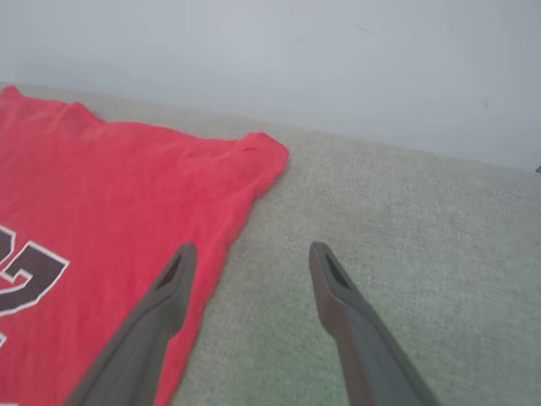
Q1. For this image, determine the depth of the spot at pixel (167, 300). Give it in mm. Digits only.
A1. 81

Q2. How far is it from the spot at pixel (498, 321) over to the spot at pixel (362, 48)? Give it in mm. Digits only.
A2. 282

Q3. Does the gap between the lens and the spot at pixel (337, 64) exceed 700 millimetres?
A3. no

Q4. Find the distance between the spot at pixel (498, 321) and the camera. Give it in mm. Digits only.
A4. 177

